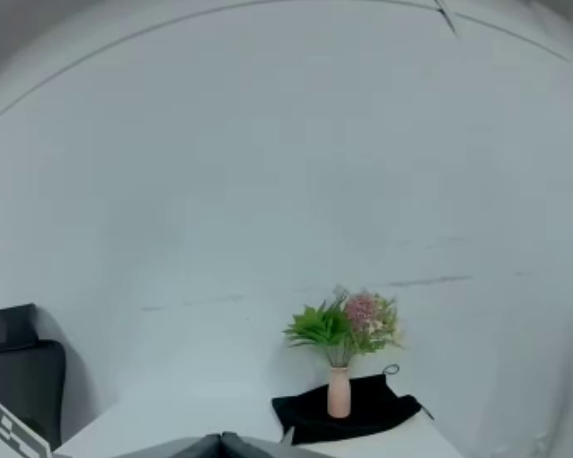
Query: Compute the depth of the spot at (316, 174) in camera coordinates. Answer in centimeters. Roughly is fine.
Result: About 74 centimeters.
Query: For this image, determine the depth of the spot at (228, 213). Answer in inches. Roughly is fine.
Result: I'd estimate 28 inches.
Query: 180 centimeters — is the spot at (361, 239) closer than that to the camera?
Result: Yes
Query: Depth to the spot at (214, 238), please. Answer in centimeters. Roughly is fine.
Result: 69 centimeters.
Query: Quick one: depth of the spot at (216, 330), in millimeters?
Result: 641 millimeters.
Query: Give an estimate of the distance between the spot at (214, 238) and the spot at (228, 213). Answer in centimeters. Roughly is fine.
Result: Close to 8 centimeters.
